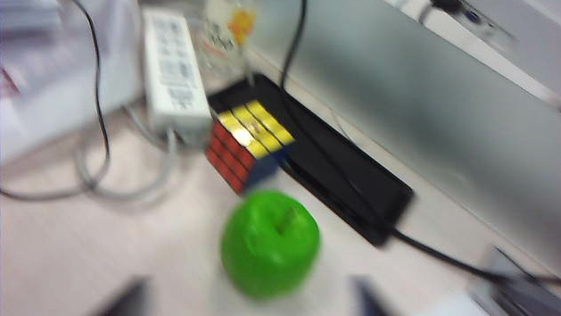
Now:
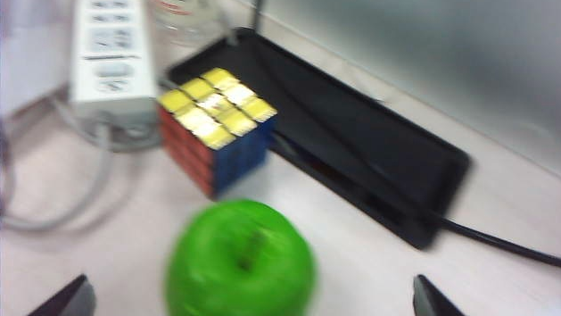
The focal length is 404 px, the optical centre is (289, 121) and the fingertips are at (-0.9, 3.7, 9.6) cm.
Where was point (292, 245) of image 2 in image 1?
[309, 222]
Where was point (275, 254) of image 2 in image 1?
[298, 225]
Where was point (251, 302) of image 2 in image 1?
[283, 251]
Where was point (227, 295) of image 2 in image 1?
[270, 244]
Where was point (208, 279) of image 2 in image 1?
[259, 232]
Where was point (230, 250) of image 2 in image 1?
[272, 218]
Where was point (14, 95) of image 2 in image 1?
[109, 99]
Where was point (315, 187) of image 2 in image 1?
[308, 195]
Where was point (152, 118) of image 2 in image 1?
[202, 132]
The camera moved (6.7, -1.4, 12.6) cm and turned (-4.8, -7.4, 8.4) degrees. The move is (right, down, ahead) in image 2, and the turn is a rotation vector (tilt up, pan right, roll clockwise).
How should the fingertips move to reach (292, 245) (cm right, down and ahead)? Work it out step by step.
In image 1: (309, 222)
Lens distortion: small
Without the rotation = (309, 222) rotated by (4.8, 7.4, -8.4) degrees = (373, 180)
Shift in x = 373 - 292 = 81 px
Pixels from centre = 373 - 289 = 84 px
Depth = (focal length * move right - pixels from centre * move ahead) / shift = (404 * 6.7 - 84 * 12.6) / 81 = (2706.8 - 1058.4) / 81 = 1648.4 / 81 = 20.4 cm
Right of the camera = (x - centre x) * depth / focal length = (292 - 289) * 20.4 / 404 = 0.2 cm
Down from the camera = (y - centre y) * depth / focal length = (245 - 121) * 20.4 / 404 = 6.3 cm
Offset = (right, down, depth) - fingertips = (0.2, 6.3, 20.4) - (-0.9, 3.7, 9.6) = (1.1, 2.6, 10.8) cm
Would closing now pinch that exact spot? no
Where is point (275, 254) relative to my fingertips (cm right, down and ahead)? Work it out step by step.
In image 1: (298, 225)
Lens distortion: small
Without the rotation = (298, 225) rotated by (4.8, 7.4, -8.4) degrees = (363, 185)
Shift in x = 363 - 275 = 88 px
Pixels from centre = 363 - 289 = 74 px
Depth = (focal length * move right - pixels from centre * move ahead) / shift = (404 * 6.7 - 74 * 12.6) / 88 = (2706.8 - 932.4) / 88 = 1774.4 / 88 = 20.2 cm
Right of the camera = (x - centre x) * depth / focal length = (275 - 289) * 20.2 / 404 = -0.7 cm
Down from the camera = (y - centre y) * depth / focal length = (254 - 121) * 20.2 / 404 = 6.6 cm
Offset = (right, down, depth) - fingertips = (-0.7, 6.6, 20.2) - (-0.9, 3.7, 9.6) = (0.2, 2.9, 10.6) cm
Would closing now pinch that exact spot? no
